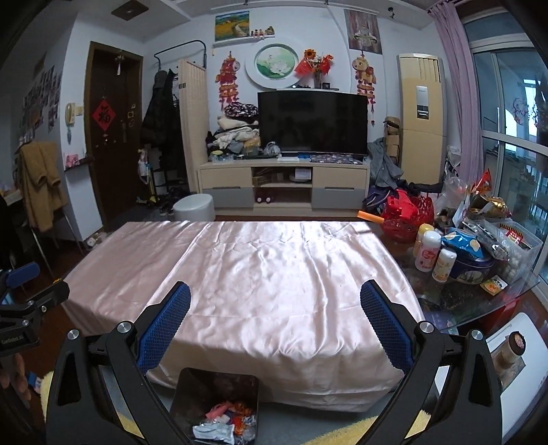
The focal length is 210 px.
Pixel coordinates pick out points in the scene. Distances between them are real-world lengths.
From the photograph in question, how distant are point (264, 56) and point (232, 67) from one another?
0.37m

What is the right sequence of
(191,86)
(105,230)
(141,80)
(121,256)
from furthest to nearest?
(141,80) → (105,230) → (191,86) → (121,256)

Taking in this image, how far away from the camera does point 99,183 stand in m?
1.72

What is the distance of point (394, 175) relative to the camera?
162.8cm

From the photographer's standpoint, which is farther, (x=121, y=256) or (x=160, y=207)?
(x=160, y=207)

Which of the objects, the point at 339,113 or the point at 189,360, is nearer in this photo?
the point at 189,360

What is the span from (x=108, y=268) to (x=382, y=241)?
0.90 m

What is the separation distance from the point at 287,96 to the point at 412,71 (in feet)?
4.28

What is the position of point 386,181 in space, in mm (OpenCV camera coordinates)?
(995, -392, 1654)

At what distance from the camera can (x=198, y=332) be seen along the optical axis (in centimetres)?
34.8

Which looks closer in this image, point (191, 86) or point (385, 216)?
point (385, 216)

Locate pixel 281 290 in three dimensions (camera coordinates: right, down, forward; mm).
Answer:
(17, 146, 462)

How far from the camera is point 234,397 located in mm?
478

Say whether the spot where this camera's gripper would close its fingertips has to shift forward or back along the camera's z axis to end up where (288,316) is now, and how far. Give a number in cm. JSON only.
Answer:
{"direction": "forward", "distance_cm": 26.0}

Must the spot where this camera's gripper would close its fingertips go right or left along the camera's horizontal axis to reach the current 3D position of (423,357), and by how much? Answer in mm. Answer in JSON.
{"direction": "right", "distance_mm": 51}

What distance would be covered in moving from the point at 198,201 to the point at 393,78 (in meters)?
2.39

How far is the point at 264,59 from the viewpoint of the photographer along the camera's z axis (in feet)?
5.73

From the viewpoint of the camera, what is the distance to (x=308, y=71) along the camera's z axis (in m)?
1.73

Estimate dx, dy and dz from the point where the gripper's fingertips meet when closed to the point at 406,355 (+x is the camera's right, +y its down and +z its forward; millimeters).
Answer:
(50, 14, -71)

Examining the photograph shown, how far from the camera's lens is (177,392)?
335mm

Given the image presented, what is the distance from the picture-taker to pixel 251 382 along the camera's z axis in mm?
398

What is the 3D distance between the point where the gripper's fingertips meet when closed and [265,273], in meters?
0.40

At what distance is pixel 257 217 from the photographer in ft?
6.20

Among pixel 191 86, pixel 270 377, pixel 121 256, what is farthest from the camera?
pixel 191 86

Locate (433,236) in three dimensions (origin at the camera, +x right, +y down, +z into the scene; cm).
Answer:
(42.1, 2.9, 44.0)

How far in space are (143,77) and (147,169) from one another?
1.28m

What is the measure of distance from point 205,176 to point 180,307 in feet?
6.11
